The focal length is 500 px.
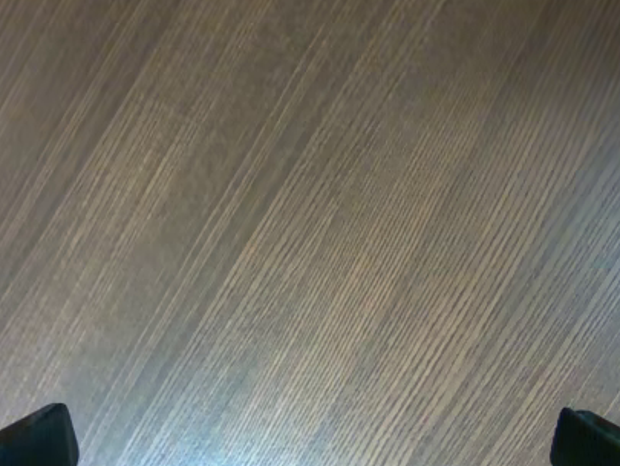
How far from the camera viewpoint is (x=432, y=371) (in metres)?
0.26

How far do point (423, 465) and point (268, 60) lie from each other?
0.25 m

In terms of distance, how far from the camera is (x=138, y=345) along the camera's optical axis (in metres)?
0.30

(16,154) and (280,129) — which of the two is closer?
(280,129)

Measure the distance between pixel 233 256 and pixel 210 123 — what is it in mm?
83

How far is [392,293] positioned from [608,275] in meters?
0.11

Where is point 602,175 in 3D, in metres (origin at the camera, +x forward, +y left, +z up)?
(0.254, -0.153, 0.030)

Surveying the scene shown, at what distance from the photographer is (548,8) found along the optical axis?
268mm

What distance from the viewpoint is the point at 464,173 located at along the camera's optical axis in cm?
27.0

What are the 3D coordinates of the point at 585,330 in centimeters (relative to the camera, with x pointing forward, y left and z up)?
(24.8, -14.2, -5.0)

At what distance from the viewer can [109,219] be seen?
0.32 metres

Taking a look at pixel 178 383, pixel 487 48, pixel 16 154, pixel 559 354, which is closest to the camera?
pixel 559 354

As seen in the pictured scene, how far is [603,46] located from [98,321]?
12.98 inches

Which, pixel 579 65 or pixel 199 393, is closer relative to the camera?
pixel 579 65

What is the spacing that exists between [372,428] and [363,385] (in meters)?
0.02

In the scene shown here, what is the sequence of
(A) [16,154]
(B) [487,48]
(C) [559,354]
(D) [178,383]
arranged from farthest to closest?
(A) [16,154] → (D) [178,383] → (B) [487,48] → (C) [559,354]

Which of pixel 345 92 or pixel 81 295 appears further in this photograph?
pixel 81 295

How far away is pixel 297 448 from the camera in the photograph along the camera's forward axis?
27.5 centimetres

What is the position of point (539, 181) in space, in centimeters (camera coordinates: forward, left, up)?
(26.0, -12.2, 2.7)

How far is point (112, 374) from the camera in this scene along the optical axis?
0.30 m

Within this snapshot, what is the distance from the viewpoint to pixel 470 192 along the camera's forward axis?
0.879 ft

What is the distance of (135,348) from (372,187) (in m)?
0.17

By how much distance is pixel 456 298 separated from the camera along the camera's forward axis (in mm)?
264
